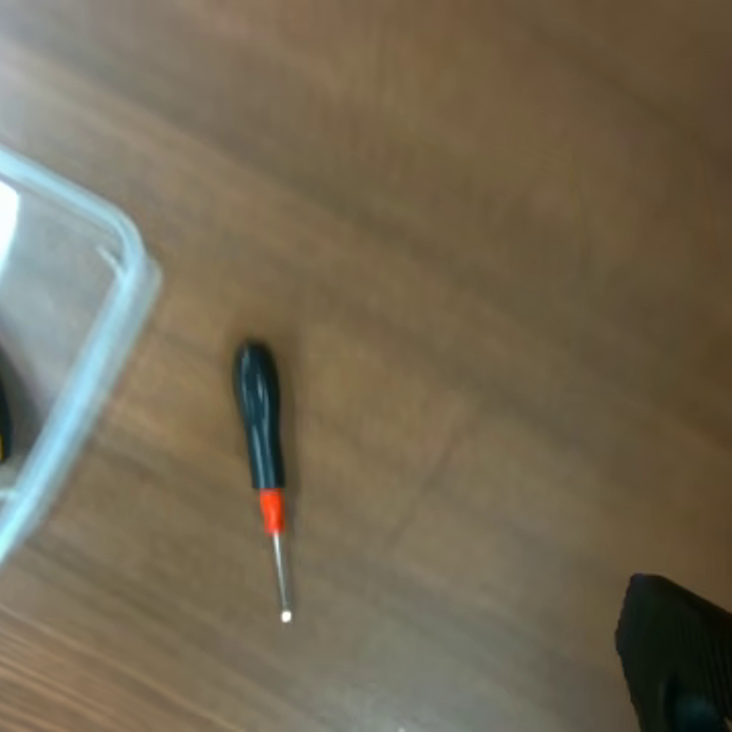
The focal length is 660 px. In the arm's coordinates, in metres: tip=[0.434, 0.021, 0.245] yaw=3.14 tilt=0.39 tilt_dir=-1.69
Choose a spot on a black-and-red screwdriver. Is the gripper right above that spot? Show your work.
Black-and-red screwdriver: at (257, 373)
Where the gripper would land: (282, 408)
Gap right in the image ≈ -0.013 m
Gap up in the image ≈ 0.019 m
Image right, in the arm's axes = (cos(yaw), sin(yaw)) = (cos(3.14), sin(3.14)) = (-1.000, 0.002)
Image up, in the arm's axes = (-sin(yaw), cos(yaw)) = (-0.002, -1.000)
Move = gap right × image right + gap up × image up = -0.013 × (-1.000, 0.002) + 0.019 × (-0.002, -1.000) = (0.013, -0.019) m
Target = tip + move = (0.434, 0.021) + (0.013, -0.019) = (0.447, 0.002) m
Distance to move = √(0.013² + (-0.019)²) = 0.023 m
Lined up (within 0.02 m)? 0.023 ≥ 0.02, so no
